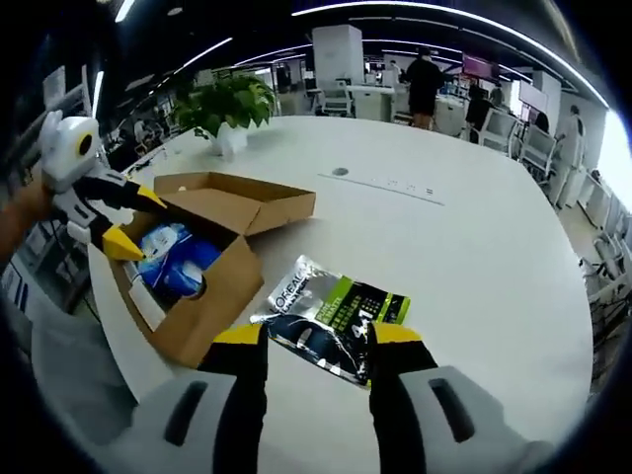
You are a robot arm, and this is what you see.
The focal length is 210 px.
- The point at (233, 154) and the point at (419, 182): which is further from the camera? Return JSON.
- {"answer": "point at (233, 154)"}
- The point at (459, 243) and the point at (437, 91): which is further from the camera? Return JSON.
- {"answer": "point at (437, 91)"}
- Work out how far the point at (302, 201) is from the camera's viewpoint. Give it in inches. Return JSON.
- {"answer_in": 11.7}
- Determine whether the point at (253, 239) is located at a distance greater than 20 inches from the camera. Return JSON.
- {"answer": false}
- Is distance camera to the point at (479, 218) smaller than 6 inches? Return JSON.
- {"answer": false}
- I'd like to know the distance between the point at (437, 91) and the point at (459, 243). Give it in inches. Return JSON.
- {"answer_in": 103.5}
